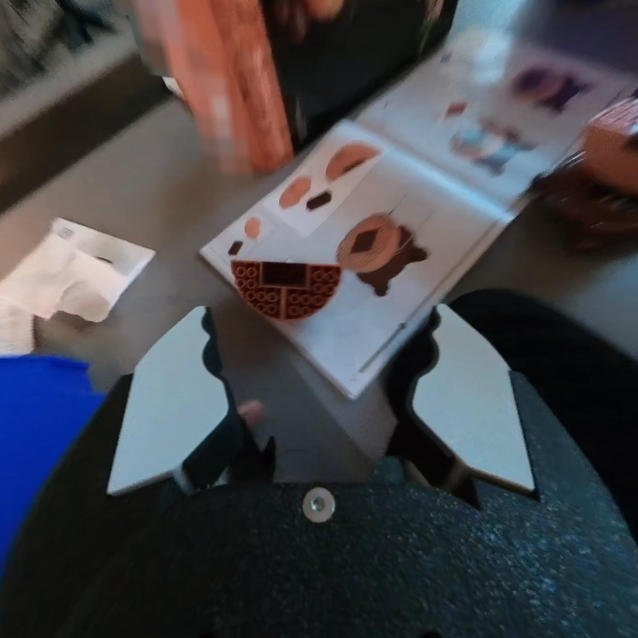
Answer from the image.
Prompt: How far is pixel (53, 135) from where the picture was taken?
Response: 305 millimeters

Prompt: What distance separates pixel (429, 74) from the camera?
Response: 276 millimeters

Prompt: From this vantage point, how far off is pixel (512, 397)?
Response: 74 millimeters

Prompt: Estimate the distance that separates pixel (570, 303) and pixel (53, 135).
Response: 529 millimeters

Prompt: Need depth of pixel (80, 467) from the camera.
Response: 60 millimeters

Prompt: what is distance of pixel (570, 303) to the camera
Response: 185 millimeters

